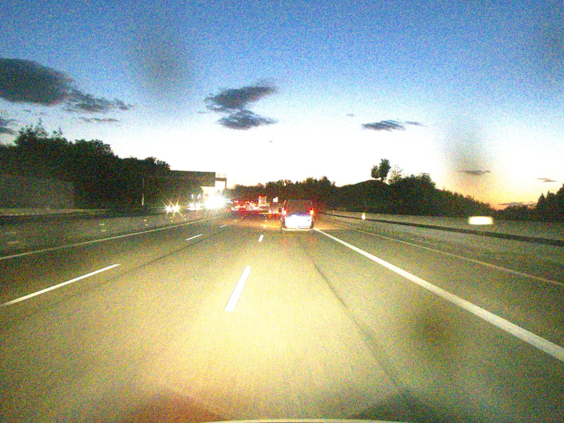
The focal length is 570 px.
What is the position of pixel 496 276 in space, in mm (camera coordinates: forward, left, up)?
(13284, -5002, -1447)

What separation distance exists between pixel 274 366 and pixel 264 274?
25.5ft

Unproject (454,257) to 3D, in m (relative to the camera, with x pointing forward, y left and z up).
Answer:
(18.19, -5.52, -1.41)

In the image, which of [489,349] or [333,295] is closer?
[489,349]

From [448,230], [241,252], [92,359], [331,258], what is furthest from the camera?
[448,230]

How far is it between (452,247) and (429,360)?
16441mm

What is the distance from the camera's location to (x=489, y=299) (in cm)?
994

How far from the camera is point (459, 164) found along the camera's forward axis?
63.4ft

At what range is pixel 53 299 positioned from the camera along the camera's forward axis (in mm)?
9609

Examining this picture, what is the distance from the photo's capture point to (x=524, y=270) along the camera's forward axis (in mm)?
14038

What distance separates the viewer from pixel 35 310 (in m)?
8.64

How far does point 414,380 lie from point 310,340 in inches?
72.8

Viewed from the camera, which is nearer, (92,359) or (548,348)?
(92,359)

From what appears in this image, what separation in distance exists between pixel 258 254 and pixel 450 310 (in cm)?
1093

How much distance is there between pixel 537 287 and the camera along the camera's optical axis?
11473 mm

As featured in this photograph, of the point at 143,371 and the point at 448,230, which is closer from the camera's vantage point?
the point at 143,371

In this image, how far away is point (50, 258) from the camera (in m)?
16.8

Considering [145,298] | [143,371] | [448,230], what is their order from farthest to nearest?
1. [448,230]
2. [145,298]
3. [143,371]

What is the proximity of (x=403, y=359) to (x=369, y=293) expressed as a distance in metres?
4.63

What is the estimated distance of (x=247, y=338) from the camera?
686cm

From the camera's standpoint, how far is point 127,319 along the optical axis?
7898 mm

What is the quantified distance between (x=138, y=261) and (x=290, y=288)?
688 centimetres

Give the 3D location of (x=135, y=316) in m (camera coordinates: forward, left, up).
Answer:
(8.28, 2.13, -1.44)
